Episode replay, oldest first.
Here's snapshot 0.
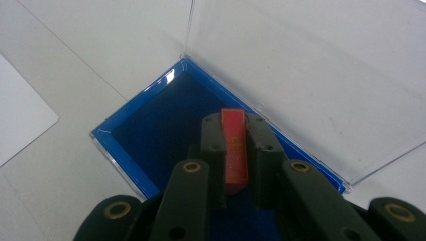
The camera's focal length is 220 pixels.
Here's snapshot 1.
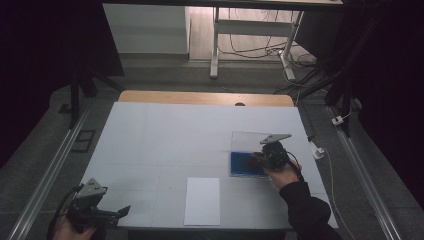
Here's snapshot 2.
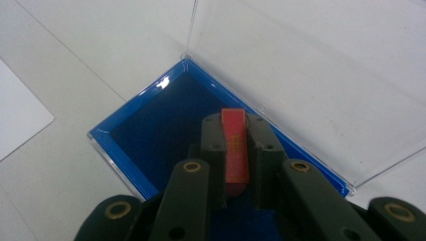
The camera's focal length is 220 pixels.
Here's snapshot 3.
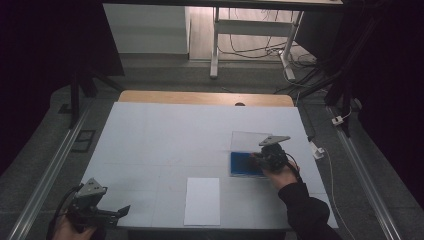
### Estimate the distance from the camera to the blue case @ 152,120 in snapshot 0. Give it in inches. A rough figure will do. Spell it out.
six inches

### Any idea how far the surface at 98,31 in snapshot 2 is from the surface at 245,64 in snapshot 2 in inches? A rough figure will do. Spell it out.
five inches

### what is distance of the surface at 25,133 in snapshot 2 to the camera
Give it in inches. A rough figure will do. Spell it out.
six inches

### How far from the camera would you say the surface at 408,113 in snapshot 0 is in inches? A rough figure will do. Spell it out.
six inches

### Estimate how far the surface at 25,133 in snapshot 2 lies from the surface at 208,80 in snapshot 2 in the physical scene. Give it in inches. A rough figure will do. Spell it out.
five inches

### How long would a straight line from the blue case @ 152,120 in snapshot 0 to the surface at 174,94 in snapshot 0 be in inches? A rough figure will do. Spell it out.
one inch

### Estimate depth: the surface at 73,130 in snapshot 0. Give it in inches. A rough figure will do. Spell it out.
six inches

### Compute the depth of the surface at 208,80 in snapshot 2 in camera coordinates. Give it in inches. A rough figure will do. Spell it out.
six inches

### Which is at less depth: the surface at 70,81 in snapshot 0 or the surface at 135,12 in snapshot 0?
the surface at 70,81 in snapshot 0

